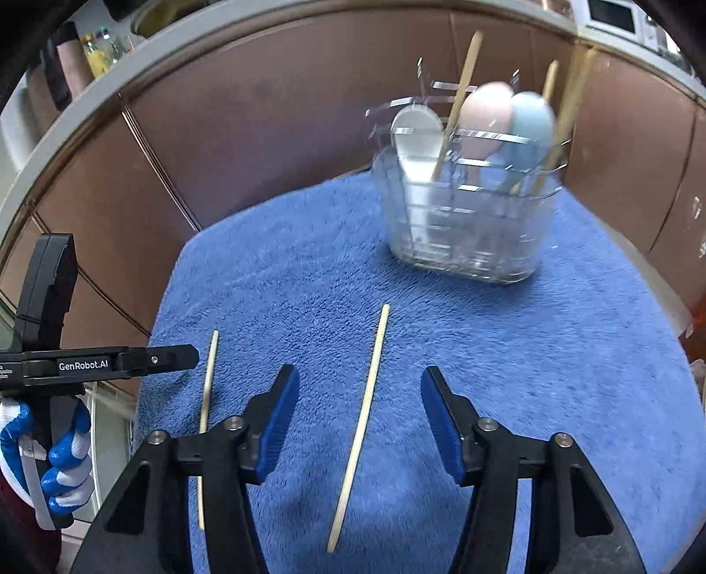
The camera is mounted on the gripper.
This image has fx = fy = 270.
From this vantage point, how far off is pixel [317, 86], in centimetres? 31.9 centimetres
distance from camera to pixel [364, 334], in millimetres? 222 millimetres
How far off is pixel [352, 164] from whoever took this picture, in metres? 0.451 metres
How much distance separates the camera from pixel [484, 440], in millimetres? 69 millimetres
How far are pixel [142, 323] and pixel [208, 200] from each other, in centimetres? 32.3 centimetres
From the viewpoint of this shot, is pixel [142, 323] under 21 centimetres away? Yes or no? no
